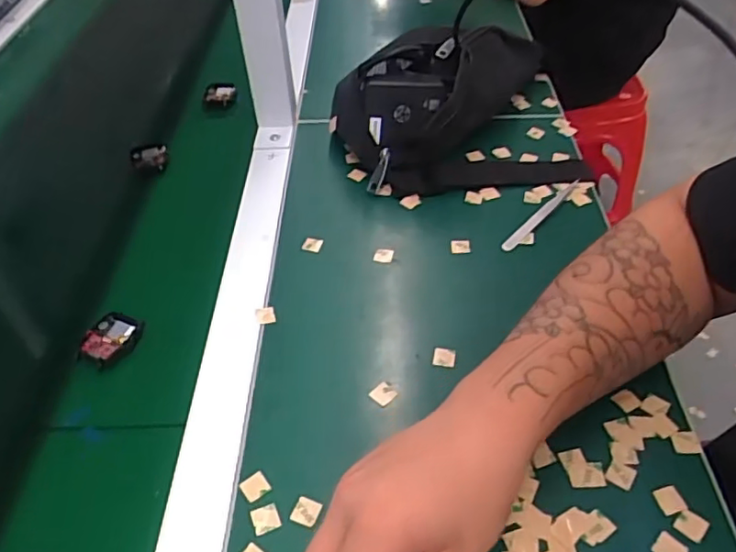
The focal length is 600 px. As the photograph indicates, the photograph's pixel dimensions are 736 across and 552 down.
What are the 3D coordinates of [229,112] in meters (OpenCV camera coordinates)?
(-0.167, -0.198, 0.722)

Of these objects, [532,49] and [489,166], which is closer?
[489,166]

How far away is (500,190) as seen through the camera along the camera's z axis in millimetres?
588

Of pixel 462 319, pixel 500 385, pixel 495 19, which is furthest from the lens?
pixel 495 19

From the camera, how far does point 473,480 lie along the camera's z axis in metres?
0.283

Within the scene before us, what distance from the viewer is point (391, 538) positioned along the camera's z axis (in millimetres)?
266

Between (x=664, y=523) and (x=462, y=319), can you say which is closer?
(x=664, y=523)

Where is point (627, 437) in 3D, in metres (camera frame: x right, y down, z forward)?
(0.172, 0.108, 0.397)

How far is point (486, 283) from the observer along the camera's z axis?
505 mm

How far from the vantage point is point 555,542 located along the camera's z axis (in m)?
0.350

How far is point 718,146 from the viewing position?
1.827 metres

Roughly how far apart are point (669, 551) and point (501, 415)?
143 millimetres

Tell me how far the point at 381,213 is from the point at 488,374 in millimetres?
259

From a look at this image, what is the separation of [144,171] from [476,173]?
34.9cm

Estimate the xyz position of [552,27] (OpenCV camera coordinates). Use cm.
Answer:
(30.8, -41.5, 99.6)

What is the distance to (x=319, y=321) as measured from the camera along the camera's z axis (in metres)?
0.472

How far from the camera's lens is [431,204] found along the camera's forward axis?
0.576 meters

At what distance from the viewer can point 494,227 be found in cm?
54.7

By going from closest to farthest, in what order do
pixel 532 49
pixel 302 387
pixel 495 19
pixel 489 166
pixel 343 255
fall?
1. pixel 302 387
2. pixel 343 255
3. pixel 489 166
4. pixel 532 49
5. pixel 495 19

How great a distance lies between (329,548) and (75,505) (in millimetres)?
186

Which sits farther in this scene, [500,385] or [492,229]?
[492,229]

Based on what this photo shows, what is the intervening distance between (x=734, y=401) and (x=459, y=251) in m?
1.082

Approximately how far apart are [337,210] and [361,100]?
115mm
